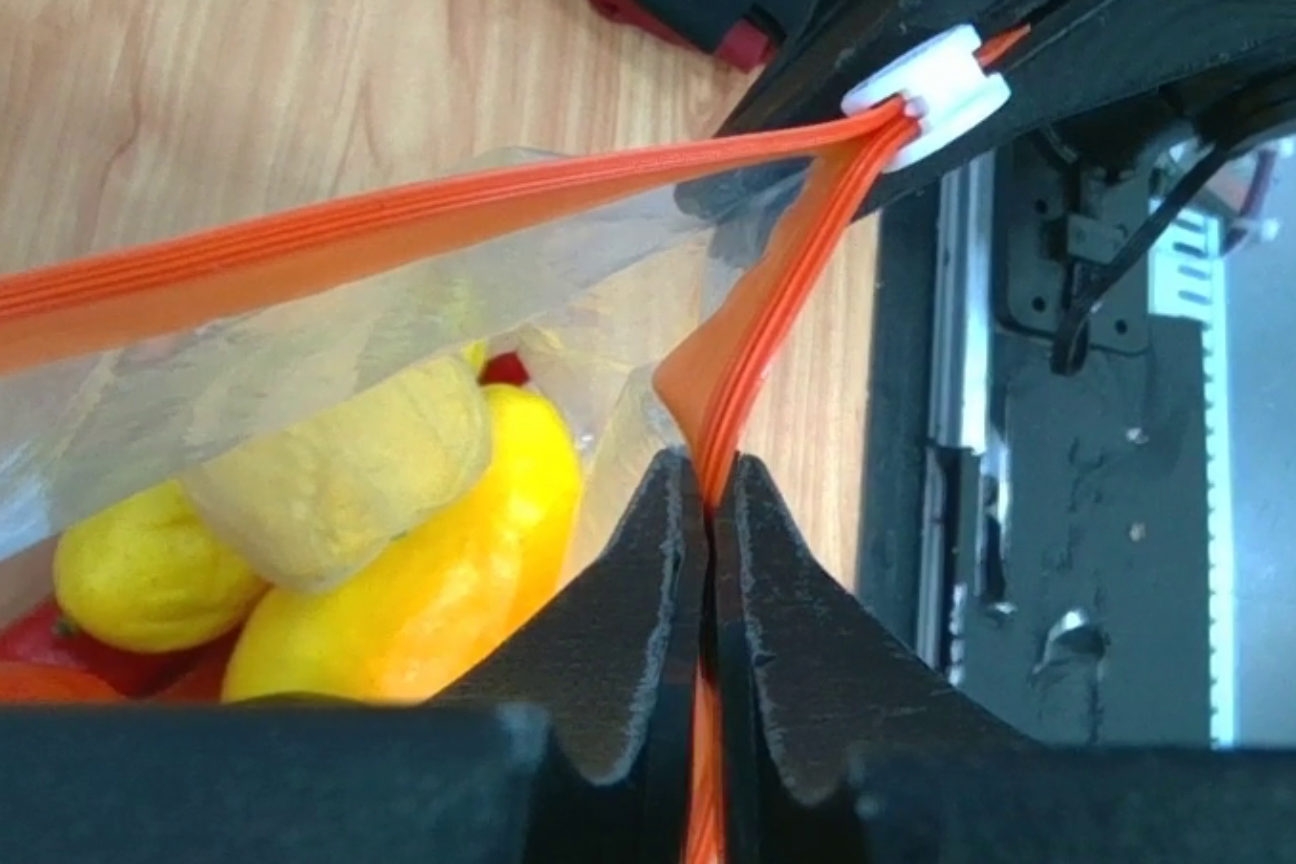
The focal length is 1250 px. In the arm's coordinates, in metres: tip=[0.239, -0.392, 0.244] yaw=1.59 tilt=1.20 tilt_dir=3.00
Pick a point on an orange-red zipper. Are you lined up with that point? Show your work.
Orange-red zipper: at (195, 268)
Spot straight below the gripper: (482, 582)
Error right in the picture ~ -0.060 m
Error up in the picture ~ 0.014 m
Picture right, in the arm's axes = (cos(yaw), sin(yaw)) = (cos(1.59), sin(1.59)) = (-0.019, 1.000)
Picture up, in the arm's axes = (-sin(yaw), cos(yaw)) = (-1.000, -0.019)
Move = error right * picture right + error up * picture up = -0.060 * (-0.019, 1.000) + 0.014 * (-1.000, -0.019) = (-0.013, -0.060) m
Target = tip + move = (0.239, -0.392) + (-0.013, -0.060) = (0.226, -0.452) m
Distance to move = sqrt((-0.013)**2 + (-0.060)**2) = 0.061 m
Lined up (within 0.02 m)? 0.061 >= 0.02, so no
